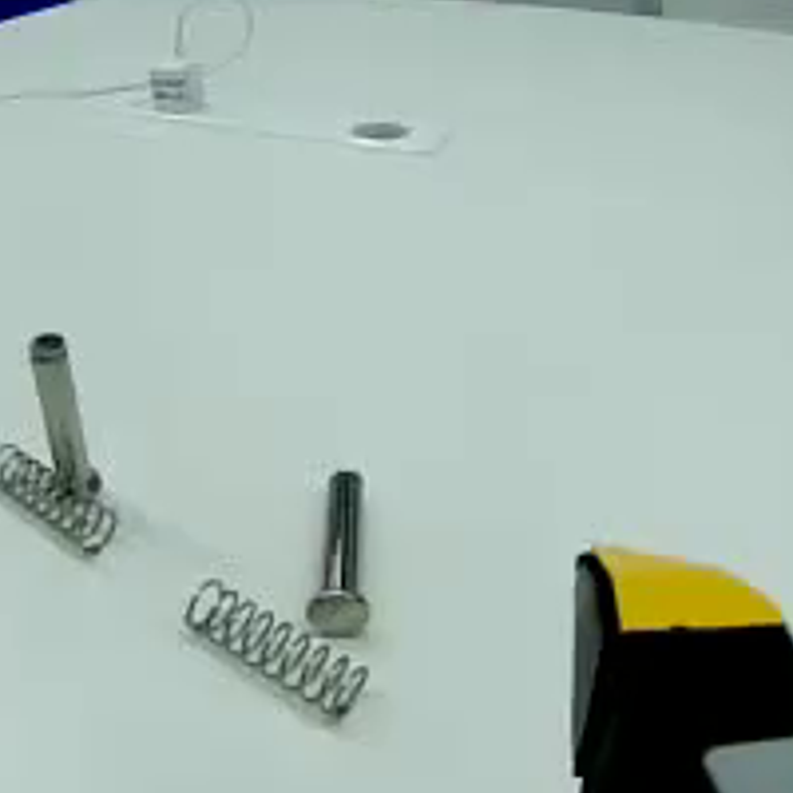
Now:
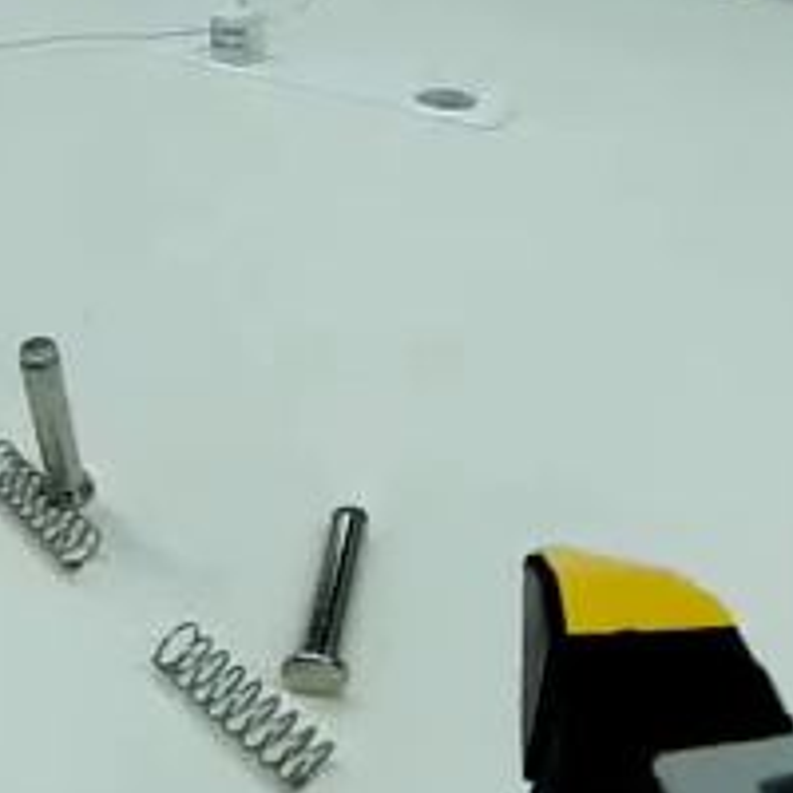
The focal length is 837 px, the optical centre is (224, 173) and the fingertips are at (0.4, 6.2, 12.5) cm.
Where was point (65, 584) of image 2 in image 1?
[86, 567]
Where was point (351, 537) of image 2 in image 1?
[350, 497]
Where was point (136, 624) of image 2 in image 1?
[164, 591]
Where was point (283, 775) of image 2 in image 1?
[324, 706]
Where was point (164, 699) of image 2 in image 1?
[199, 654]
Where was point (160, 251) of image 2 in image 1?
[132, 277]
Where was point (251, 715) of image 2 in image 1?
[286, 655]
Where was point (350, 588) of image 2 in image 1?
[357, 537]
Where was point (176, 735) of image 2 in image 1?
[212, 684]
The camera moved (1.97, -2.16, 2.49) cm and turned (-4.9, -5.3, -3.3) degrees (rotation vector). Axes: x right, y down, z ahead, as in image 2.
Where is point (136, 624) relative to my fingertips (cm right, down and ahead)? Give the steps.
In image 1: (164, 591)
Lens distortion: too large to triangulate
Depth: about 20.3 cm
Right of the camera: about -2.4 cm
Down from the camera: about 12.2 cm
From the fingertips = (right, down, depth) - fingertips = (-2.4, 12.2, 20.3) - (0.4, 6.2, 12.5) = (-2.8, 6.0, 7.8) cm
Between the fingers? no
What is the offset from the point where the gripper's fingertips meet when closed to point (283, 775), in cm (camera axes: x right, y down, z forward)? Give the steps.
In image 1: (324, 706)
Lens distortion: too large to triangulate
Depth: about 15.8 cm
Right of the camera: about 1.4 cm
Down from the camera: about 14.0 cm
From the fingertips = (right, down, depth) - fingertips = (1.4, 14.0, 15.8) - (0.4, 6.2, 12.5) = (1.0, 7.8, 3.3) cm
Between the fingers? no
